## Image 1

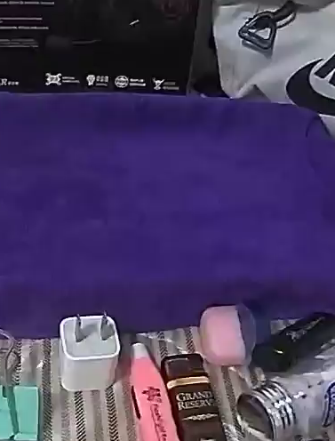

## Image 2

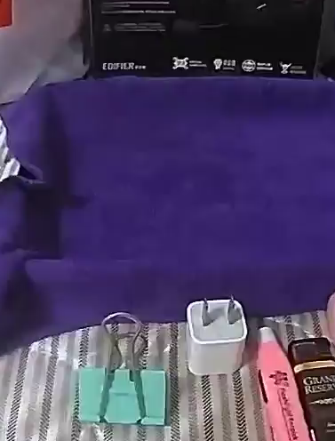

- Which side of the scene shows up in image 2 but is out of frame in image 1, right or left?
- left
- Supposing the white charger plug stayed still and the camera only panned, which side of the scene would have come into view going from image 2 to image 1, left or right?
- right
